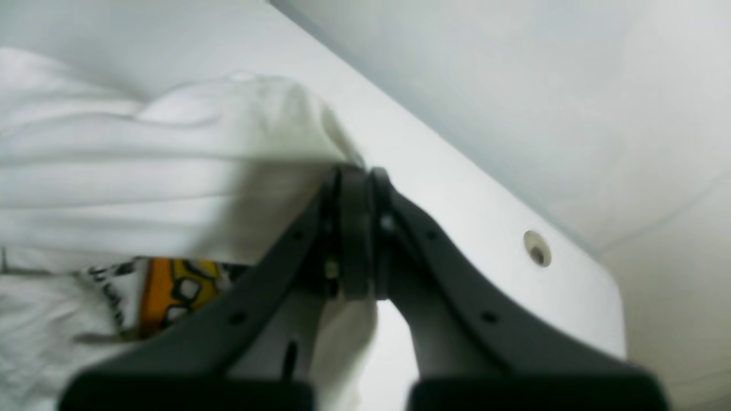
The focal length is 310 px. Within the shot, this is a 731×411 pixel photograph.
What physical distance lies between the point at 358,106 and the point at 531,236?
1.327ft

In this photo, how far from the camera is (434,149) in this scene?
57.8 cm

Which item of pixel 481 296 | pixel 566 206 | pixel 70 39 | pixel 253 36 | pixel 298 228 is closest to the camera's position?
pixel 481 296

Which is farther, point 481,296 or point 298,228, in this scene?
point 298,228

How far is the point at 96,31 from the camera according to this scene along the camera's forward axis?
37.1 cm

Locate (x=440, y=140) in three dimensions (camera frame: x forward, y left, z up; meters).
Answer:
(0.602, -0.143, 0.127)

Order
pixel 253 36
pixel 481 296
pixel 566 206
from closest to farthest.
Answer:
pixel 481 296, pixel 253 36, pixel 566 206

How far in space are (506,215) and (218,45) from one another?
1.823 ft

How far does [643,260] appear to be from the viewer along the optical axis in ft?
2.29

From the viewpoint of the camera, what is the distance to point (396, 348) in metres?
0.36

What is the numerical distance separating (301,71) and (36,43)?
31.1 centimetres

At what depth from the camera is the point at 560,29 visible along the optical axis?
46.5 cm

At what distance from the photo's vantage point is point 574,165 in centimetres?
60.6

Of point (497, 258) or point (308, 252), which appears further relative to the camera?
point (497, 258)

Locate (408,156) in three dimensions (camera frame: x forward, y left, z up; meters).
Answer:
(0.535, -0.074, 0.085)

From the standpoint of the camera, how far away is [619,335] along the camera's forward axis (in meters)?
0.58

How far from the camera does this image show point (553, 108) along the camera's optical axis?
546 mm

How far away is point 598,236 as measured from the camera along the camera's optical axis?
0.69m

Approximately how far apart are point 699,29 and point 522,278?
0.42 m

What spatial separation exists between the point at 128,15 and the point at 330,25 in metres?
0.31

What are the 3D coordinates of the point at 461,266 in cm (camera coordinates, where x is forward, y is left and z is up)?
(7.3, -2.2, -1.4)

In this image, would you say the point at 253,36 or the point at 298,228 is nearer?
the point at 298,228

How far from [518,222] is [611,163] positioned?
0.20 m
